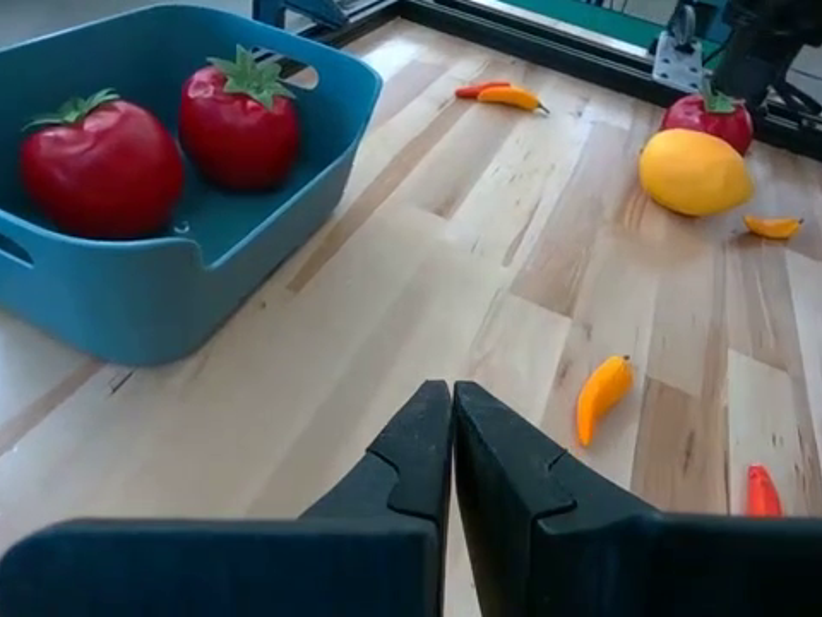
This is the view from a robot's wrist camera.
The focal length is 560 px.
Query: If the gripper slid straight sideways into the red pepper at (466,93), which side of the red pepper at (466,93), as the camera sees it, would not take the hit, right or left?
A. left
B. right
Result: B
Query: To push the lemon at (696,179) aside, should the gripper travel along the right or left part of the frame?
A. left
B. right
Result: B
Query: If the image were mistakenly rotated 180 degrees, which side of centre would the lemon at (696,179) land on, left or right?
A. left
B. right
Result: A
Query: Seen from the camera, does reaching the red tomato at (101,165) from its right put the hand between the red pepper at (466,93) and the red tomato at (101,165)?
A. yes
B. no
Result: A
Query: If both were identical tools, which would look larger to this wrist camera, the red pepper at (466,93) or the red tomato at (101,165)?
A. the red pepper
B. the red tomato
Result: B
